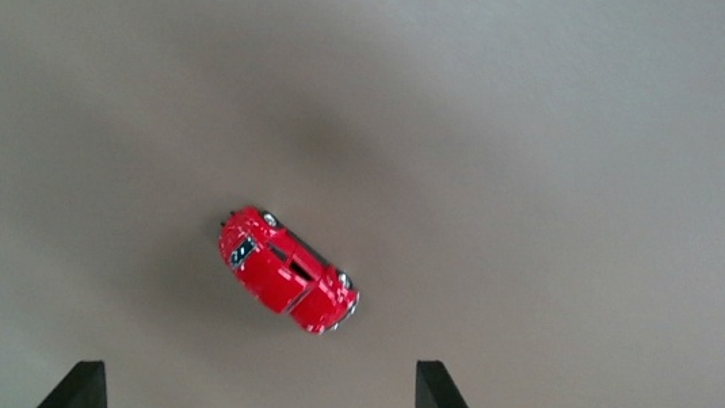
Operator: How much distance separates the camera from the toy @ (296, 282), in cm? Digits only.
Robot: 34.3
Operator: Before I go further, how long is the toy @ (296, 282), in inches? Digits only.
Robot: 4.1
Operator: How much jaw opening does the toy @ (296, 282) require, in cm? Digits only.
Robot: 5.0
